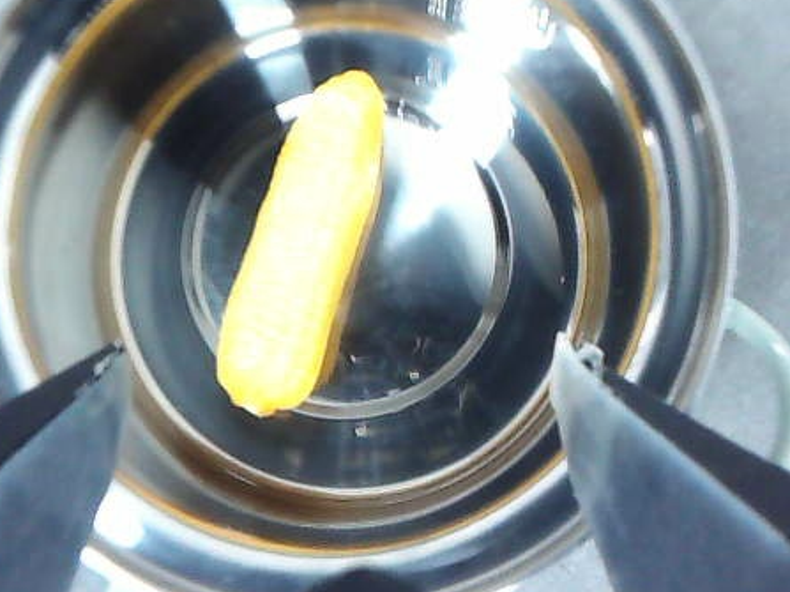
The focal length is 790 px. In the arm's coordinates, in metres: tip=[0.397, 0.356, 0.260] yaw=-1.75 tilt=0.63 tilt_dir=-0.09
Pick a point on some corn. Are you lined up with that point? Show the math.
Corn: pixel (283, 311)
Spot straight below the gripper: (383, 415)
Offset right in the picture ≈ -0.032 m
Offset up in the picture ≈ 0.033 m
Picture right, in the arm's axes = (cos(yaw), sin(yaw)) = (cos(-1.75), sin(-1.75)) = (-0.178, -0.984)
Picture up, in the arm's axes = (-sin(yaw), cos(yaw)) = (0.984, -0.178)
Move = offset right × picture right + offset up × picture up = -0.032 × (-0.178, -0.984) + 0.033 × (0.984, -0.178) = (0.038, 0.026) m
Target = tip + move = (0.397, 0.356) + (0.038, 0.026) = (0.435, 0.382) m
Distance to move = √(0.038² + 0.026²) = 0.046 m
Lined up (within 0.02 m)? 0.046 ≥ 0.02, so no
